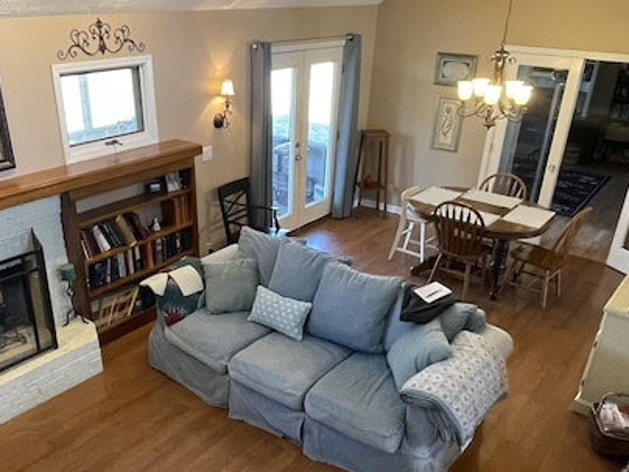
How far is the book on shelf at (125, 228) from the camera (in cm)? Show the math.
Edges: (117, 215), (132, 244)
True size ≈ 26.1 cm
Size in the image = √((132 − 117)² + (244 − 215)²) = 33 px
Focal length ≈ 580 px
Distance = focal length × true size ÷ size in the image = 580 × 26.1 ÷ 33 = 458.7 cm
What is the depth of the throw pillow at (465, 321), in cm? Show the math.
Edges: (441, 327), (485, 312)
True size ≈ 27.3 cm
Size in the image = √((485 − 441)² + (327 − 312)²) = 46 px
Distance = focal length × true size ÷ size in the image = 580 × 27.3 ÷ 46 = 344.2 cm
